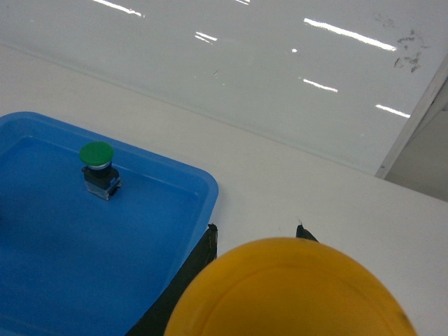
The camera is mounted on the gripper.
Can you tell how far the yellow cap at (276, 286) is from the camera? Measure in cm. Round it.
6 cm.
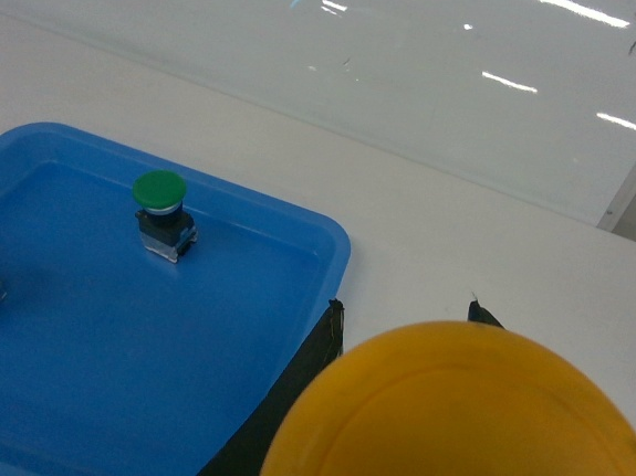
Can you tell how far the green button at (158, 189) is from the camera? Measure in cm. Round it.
32 cm.
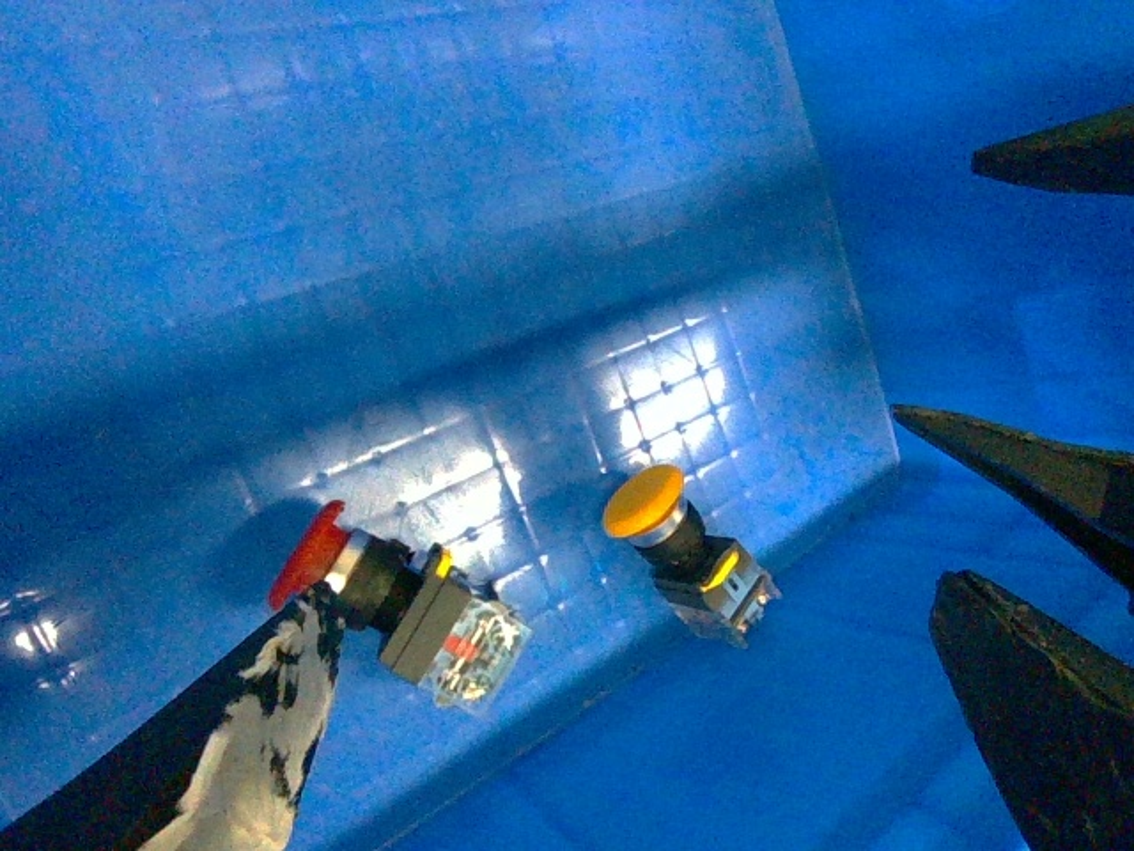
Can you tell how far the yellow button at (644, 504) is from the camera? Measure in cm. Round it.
28 cm.
